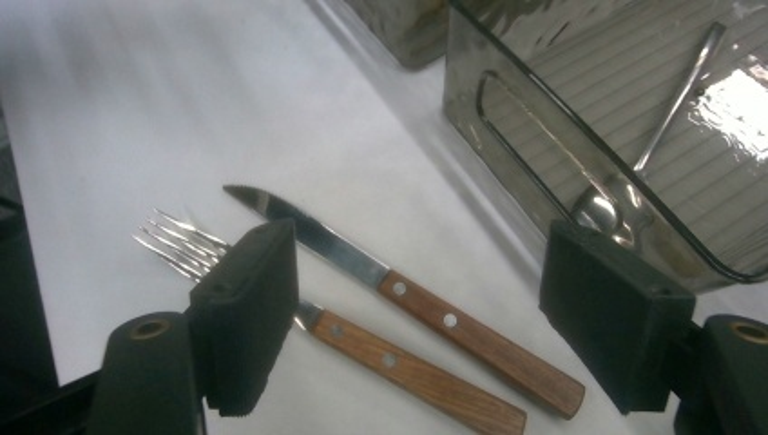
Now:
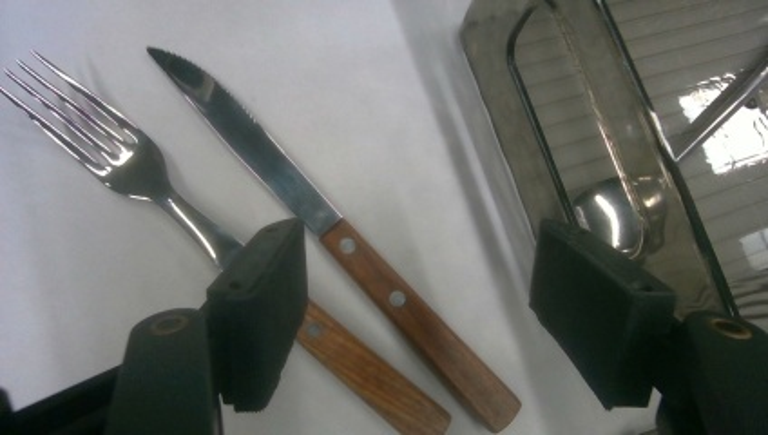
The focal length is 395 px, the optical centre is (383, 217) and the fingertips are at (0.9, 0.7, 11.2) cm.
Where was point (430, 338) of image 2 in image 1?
[486, 346]
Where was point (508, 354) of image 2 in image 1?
[560, 348]
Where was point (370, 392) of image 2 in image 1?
[449, 403]
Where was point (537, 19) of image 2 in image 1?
[492, 87]
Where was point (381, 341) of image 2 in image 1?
[447, 361]
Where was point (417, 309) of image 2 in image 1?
[468, 324]
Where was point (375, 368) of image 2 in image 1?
[448, 382]
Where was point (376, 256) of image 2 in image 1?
[424, 291]
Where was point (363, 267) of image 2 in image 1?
[416, 302]
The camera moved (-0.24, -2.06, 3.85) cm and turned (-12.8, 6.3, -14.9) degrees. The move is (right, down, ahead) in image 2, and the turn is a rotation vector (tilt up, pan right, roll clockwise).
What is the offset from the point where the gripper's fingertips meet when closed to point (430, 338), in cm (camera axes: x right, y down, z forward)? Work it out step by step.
Match in image 1: (486, 346)
Lens distortion: small
Corrected for the turn = (486, 346) rotated by (12.8, -6.3, 14.9) degrees = (414, 268)
Disparity in y = 268 − 338 = -70 px
Pixels from centre = 268 − 217 = 51 px
Depth = (focal length × move down − pixels from centre × move ahead) ÷ disparity = (395 × (-2.06) − 51 × 3.85) ÷ (-70) = (-813.7 − 196.35) ÷ (-70) = -1010.05 ÷ (-70) = 14.4 cm
Right of the camera = (x − centre x) × depth ÷ focal length = (430 − 383) × 14.4 ÷ 395 = 1.7 cm
Down from the camera = (y − centre y) × depth ÷ focal length = (338 − 217) × 14.4 ÷ 395 = 4.4 cm
Offset = (right, down, depth) − fingertips = (1.7, 4.4, 14.4) − (0.9, 0.7, 11.2) = (0.8, 3.7, 3.2) cm
Between the fingers? no
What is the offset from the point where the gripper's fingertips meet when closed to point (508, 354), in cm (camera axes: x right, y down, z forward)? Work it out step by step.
Match in image 1: (560, 348)
Lens distortion: small
Corrected for the turn = (560, 348) rotated by (12.8, -6.3, 14.9) degrees = (478, 285)
Disparity in y = 285 − 354 = -69 px
Pixels from centre = 285 − 217 = 68 px
Depth = (focal length × move down − pixels from centre × move ahead) ÷ disparity = (395 × (-2.06) − 68 × 3.85) ÷ (-69) = (-813.7 − 261.8) ÷ (-69) = -1075.5 ÷ (-69) = 15.6 cm
Right of the camera = (x − centre x) × depth ÷ focal length = (508 − 383) × 15.6 ÷ 395 = 4.9 cm
Down from the camera = (y − centre y) × depth ÷ focal length = (354 − 217) × 15.6 ÷ 395 = 5.4 cm
Offset = (right, down, depth) − fingertips = (4.9, 5.4, 15.6) − (0.9, 0.7, 11.2) = (4.0, 4.7, 4.4) cm
Between the fingers? no
